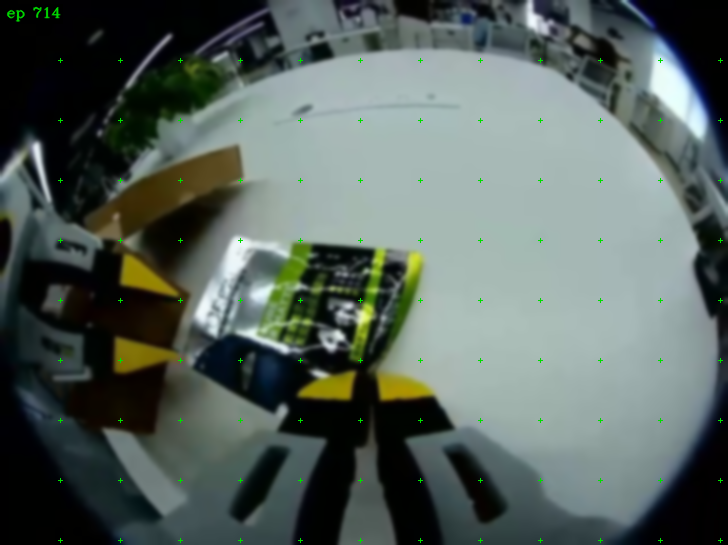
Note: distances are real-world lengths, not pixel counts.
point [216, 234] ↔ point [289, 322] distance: 14.3 centimetres.
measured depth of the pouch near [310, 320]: 14.5 centimetres.
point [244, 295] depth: 16.5 centimetres.
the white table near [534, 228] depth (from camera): 14.7 centimetres.
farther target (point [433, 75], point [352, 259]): Point [433, 75].
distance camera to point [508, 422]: 9.2 centimetres.
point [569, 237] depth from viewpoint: 13.6 centimetres.
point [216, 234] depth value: 21.3 centimetres.
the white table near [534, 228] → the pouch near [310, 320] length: 17.5 centimetres.
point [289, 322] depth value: 14.7 centimetres.
